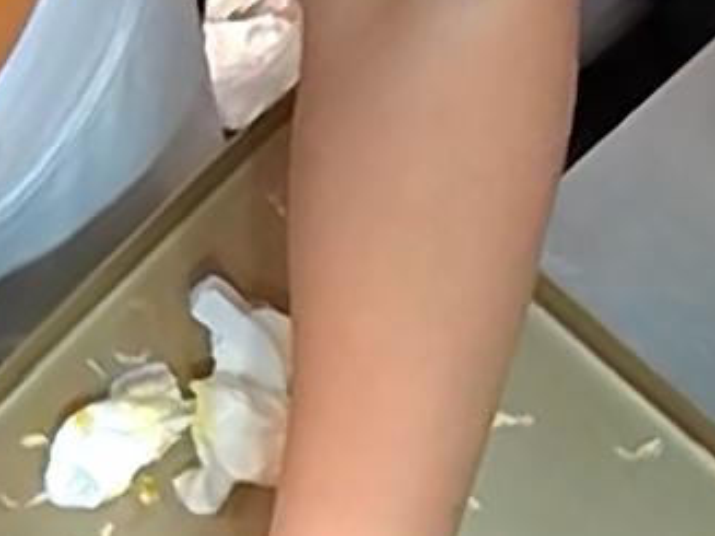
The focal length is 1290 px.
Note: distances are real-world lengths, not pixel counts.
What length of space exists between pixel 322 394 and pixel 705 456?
22.4 cm

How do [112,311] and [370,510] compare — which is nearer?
[370,510]

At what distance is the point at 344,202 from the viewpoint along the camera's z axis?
1.073 feet

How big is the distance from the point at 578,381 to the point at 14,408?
0.22 metres

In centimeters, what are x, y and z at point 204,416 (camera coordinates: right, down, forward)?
(-5.7, 5.5, 47.6)

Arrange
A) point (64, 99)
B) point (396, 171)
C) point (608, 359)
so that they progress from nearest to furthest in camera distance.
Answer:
point (396, 171) → point (64, 99) → point (608, 359)

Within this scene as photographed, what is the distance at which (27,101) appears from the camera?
0.43m

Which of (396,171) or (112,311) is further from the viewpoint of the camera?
(112,311)

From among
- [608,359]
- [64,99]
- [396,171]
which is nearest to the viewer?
[396,171]

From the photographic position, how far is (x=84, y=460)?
1.542 ft

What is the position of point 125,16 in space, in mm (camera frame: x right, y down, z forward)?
(-89, -97, 488)

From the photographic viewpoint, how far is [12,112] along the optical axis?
16.68 inches

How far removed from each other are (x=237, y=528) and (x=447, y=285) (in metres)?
0.20

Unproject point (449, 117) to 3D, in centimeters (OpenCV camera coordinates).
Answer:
(2.1, -3.5, 30.5)

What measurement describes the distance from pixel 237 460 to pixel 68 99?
146mm

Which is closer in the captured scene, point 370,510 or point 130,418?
point 370,510

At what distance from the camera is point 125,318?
501mm

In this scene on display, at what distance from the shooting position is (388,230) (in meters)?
0.32

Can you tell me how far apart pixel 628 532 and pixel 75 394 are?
0.21 m

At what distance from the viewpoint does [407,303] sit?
0.32 meters

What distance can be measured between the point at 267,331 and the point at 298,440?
0.423 feet

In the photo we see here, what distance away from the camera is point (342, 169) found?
328 millimetres

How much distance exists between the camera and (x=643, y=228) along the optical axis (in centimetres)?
116.1
